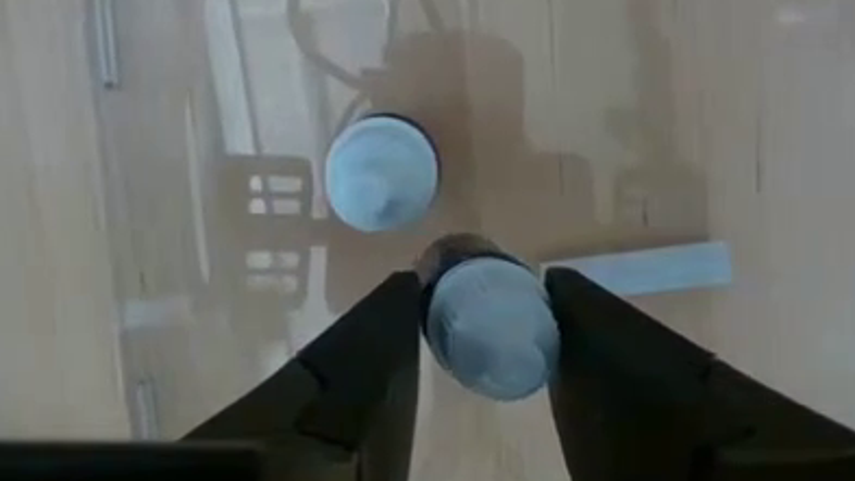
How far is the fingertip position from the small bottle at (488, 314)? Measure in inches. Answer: 0.8
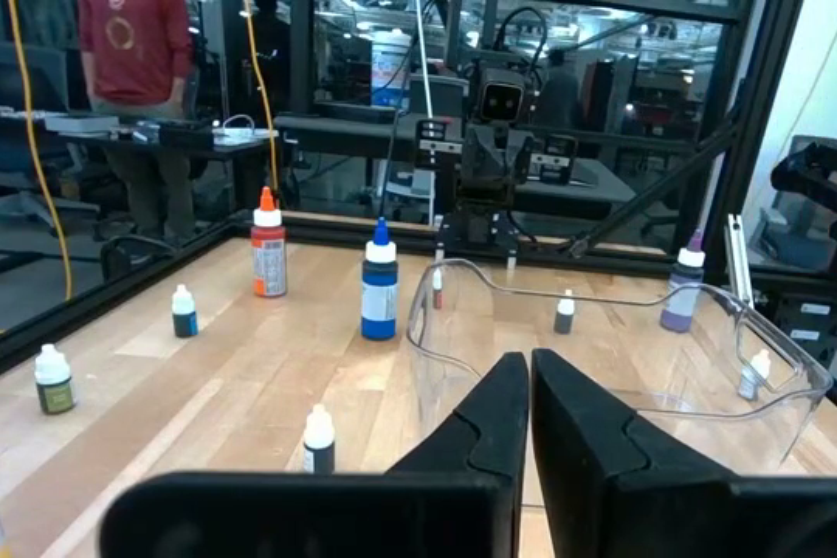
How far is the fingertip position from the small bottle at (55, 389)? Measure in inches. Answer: 15.7
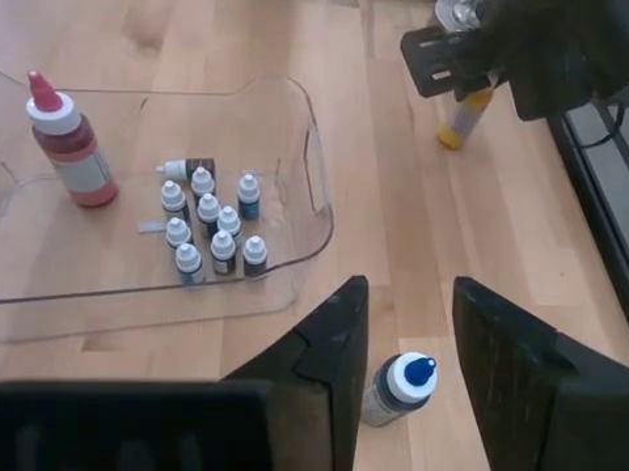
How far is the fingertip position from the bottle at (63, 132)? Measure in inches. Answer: 11.5
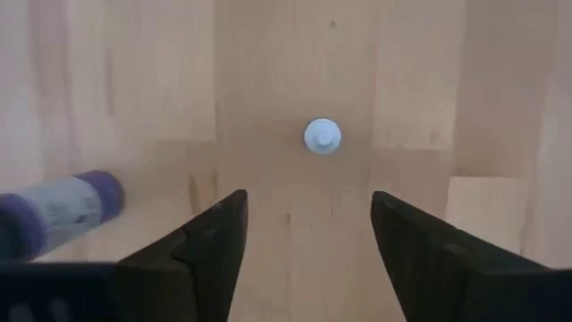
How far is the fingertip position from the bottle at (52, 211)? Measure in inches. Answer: 4.8
